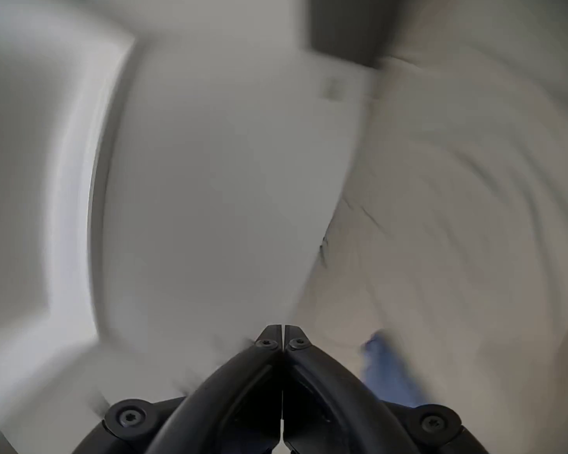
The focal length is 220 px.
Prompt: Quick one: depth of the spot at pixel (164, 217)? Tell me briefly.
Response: It's roughly 150.7 cm from the lens.

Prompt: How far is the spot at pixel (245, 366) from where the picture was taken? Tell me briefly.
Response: About 7.0 cm.

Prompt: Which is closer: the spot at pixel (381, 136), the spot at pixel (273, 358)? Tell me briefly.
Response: The spot at pixel (273, 358), I think.

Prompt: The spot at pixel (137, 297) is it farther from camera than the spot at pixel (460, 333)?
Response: yep

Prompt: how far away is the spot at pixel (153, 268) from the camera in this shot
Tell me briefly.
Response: I'd say 160.5 cm.

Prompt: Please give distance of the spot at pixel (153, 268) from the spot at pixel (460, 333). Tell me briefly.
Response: About 192.3 cm.

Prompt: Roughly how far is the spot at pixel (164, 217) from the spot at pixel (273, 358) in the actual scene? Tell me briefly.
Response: approx 168.9 cm

